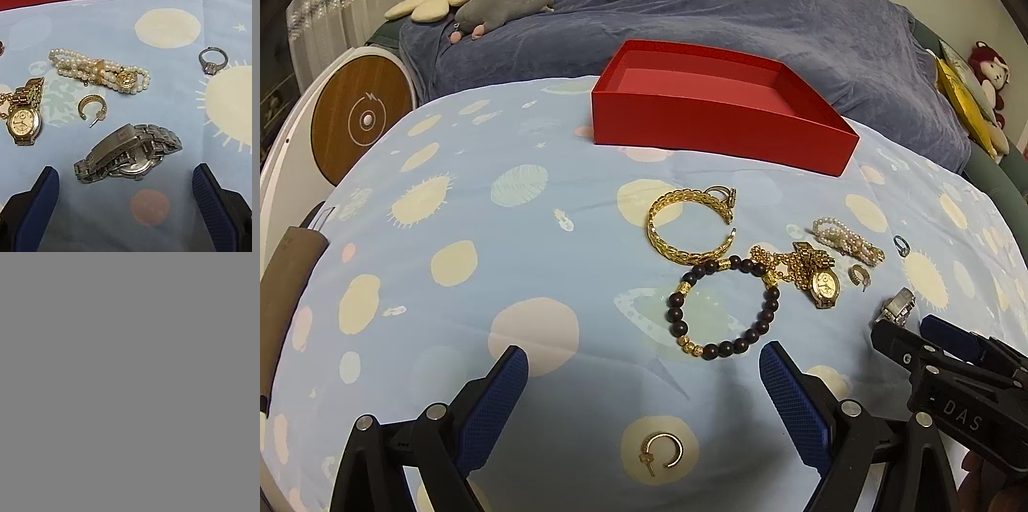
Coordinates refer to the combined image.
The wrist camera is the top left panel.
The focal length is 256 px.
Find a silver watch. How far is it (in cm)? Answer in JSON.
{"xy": [128, 154], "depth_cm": 12.3}
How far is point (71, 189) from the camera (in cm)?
12.8
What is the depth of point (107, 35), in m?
0.189
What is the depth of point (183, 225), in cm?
11.1
